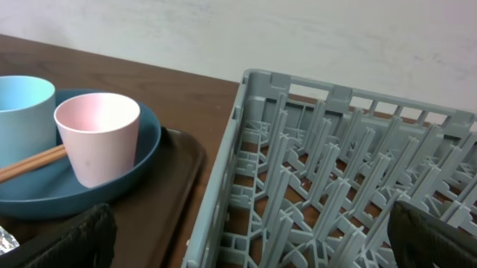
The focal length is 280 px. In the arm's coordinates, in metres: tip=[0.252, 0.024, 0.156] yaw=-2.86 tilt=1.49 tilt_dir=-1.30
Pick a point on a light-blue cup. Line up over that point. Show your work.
Light-blue cup: pixel (11, 99)
Spot straight below the gripper: below the image
Gap right in the image ≈ -0.240 m
Gap up in the image ≈ 0.204 m
Image right, in the arm's axes = (cos(yaw), sin(yaw)) = (cos(-2.86), sin(-2.86)) = (-0.961, -0.278)
Image up, in the arm's axes = (-sin(yaw), cos(yaw)) = (0.278, -0.961)
Move = gap right · image right + gap up · image up = -0.240 · (-0.961, -0.278) + 0.204 · (0.278, -0.961) = (0.287, -0.129) m
Goal = tip + move = (0.252, 0.024) + (0.287, -0.129) = (0.539, -0.105) m
Length of the move = √(0.287² + (-0.129)²) = 0.315 m
Already lined up (within 0.02 m)? 0.315 ≥ 0.02, so no
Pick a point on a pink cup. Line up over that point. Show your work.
Pink cup: pixel (96, 116)
Spot straight below the gripper: below the image
Gap right in the image ≈ -0.151 m
Gap up in the image ≈ 0.202 m
Image right, in the arm's axes = (cos(yaw), sin(yaw)) = (cos(-2.86), sin(-2.86)) = (-0.961, -0.278)
Image up, in the arm's axes = (-sin(yaw), cos(yaw)) = (0.278, -0.961)
Move = gap right · image right + gap up · image up = -0.151 · (-0.961, -0.278) + 0.202 · (0.278, -0.961) = (0.201, -0.152) m
Goal = tip + move = (0.252, 0.024) + (0.201, -0.152) = (0.453, -0.128) m
Length of the move = √(0.201² + (-0.152)²) = 0.252 m
Already lined up (within 0.02 m)? 0.252 ≥ 0.02, so no
